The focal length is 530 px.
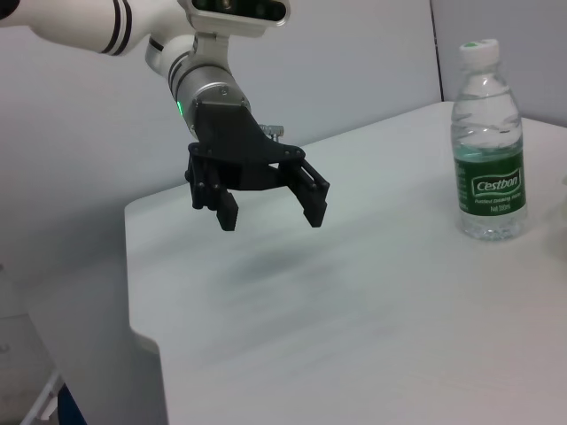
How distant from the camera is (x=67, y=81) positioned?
0.79m

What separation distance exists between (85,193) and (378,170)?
1.506ft

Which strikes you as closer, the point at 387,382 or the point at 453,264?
the point at 387,382

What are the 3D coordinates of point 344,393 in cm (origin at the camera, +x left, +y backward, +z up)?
(-3.7, -36.1, -12.1)

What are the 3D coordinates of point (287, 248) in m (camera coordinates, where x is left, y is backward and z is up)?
(0.002, -0.599, -0.039)

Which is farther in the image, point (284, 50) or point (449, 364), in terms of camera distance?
point (284, 50)

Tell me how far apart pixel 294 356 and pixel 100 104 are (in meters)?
0.57

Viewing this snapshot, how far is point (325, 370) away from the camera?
388 mm

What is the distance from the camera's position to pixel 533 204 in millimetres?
558

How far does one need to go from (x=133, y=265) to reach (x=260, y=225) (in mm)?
161

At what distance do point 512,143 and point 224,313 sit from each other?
0.30 metres

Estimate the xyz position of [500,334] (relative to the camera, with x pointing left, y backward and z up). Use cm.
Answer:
(-14.9, -38.3, -8.5)

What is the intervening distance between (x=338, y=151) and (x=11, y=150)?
1.626ft

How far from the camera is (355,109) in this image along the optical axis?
3.120 ft

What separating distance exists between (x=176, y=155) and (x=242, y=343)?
0.49 m

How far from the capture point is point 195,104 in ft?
1.40

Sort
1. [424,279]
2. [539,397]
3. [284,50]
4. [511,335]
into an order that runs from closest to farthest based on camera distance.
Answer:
[539,397] → [511,335] → [424,279] → [284,50]

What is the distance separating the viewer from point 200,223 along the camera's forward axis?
28.53 inches

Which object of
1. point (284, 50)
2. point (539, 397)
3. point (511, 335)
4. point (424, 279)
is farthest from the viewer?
point (284, 50)

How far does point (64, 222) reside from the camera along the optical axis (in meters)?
0.86

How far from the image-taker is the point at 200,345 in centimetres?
46.4

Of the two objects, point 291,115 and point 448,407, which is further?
point 291,115

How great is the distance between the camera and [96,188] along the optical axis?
0.85 m
